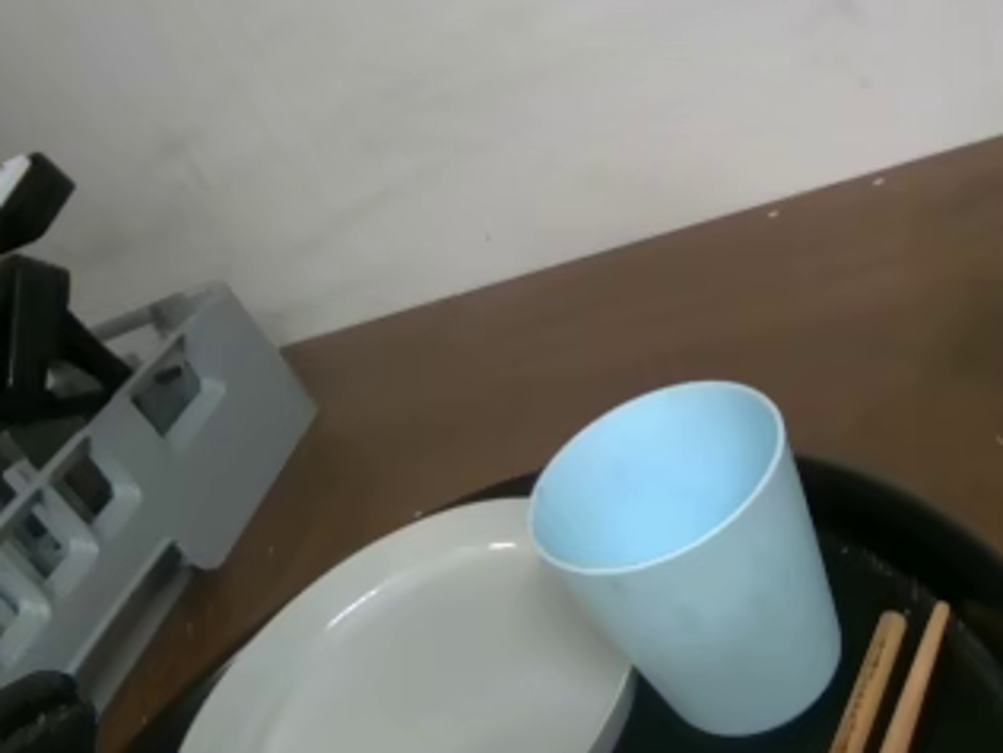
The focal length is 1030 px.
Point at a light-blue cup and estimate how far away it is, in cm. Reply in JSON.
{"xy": [668, 500], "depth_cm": 32.6}
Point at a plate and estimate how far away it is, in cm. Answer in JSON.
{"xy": [407, 725], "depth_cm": 37.3}
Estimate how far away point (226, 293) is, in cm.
60.5
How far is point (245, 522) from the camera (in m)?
0.576
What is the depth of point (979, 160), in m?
0.558
